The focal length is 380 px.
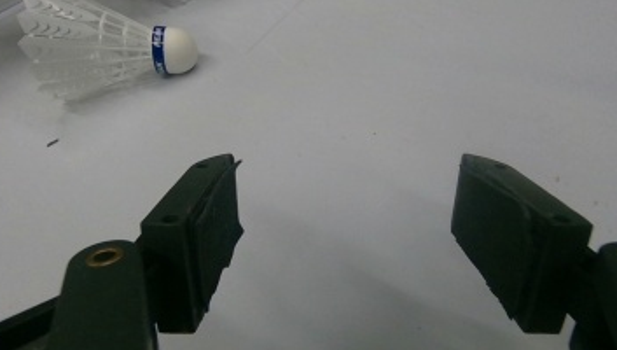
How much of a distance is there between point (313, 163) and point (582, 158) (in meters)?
0.108

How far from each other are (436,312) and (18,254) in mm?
160

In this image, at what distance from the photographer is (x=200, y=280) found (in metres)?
0.074

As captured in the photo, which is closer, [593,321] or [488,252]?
[593,321]

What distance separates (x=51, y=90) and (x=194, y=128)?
79mm

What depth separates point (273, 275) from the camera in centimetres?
13.2

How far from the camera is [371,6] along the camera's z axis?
249 mm

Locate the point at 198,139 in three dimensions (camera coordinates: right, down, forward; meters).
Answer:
(-0.053, -0.017, 0.184)

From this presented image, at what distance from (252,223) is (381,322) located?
61 millimetres

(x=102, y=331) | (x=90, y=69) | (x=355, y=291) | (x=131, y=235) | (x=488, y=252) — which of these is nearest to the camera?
(x=102, y=331)

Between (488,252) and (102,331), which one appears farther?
(488,252)

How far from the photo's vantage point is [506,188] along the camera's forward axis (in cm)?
8.1

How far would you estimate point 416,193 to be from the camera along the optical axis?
5.79 inches

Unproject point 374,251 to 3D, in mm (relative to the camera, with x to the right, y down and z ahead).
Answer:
(23, 27, 133)

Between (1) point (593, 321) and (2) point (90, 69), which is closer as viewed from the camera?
(1) point (593, 321)

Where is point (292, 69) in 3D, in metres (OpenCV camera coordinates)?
(-0.009, -0.059, 0.212)

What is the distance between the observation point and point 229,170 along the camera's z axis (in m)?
0.094

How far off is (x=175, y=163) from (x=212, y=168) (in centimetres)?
9.2

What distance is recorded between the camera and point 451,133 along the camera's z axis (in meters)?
0.166

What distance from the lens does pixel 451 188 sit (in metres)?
0.147

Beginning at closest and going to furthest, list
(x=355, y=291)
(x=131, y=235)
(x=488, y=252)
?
(x=488, y=252) < (x=355, y=291) < (x=131, y=235)

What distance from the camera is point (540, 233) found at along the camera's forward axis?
70 mm

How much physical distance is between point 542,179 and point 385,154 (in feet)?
0.200
